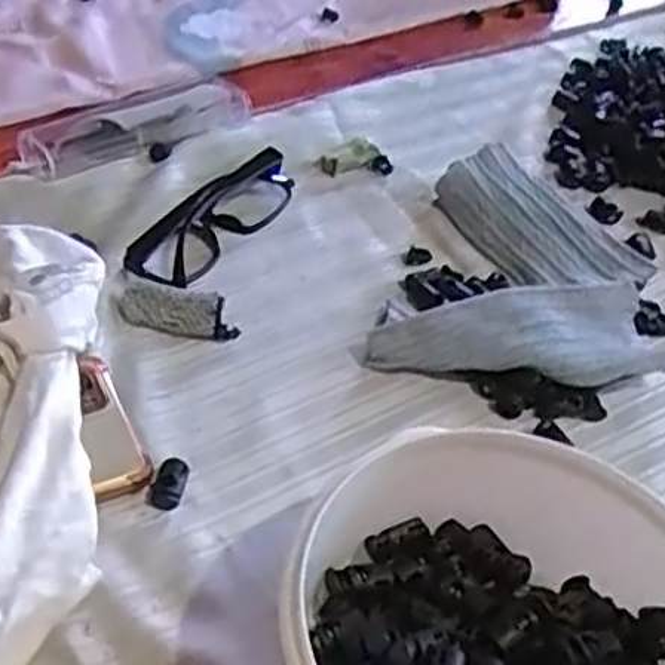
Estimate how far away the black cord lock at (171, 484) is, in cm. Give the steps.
Edge pixels: (178, 457), (159, 510)
Real size ≈ 2.6 cm
Apparent size = √((178 − 159)² + (510 − 457)²) = 56 px
Focal length ≈ 910 px
Depth = focal length × real size / apparent size = 910 × 2.6 / 56 = 42.2 cm
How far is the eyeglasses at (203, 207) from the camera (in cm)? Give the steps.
Edge pixels: (131, 274), (283, 154)
Real size ≈ 11.6 cm
Apparent size = √((283 − 131)² + (274 − 154)²) = 194 px
Depth = focal length × real size / apparent size = 910 × 11.6 / 194 = 54.4 cm
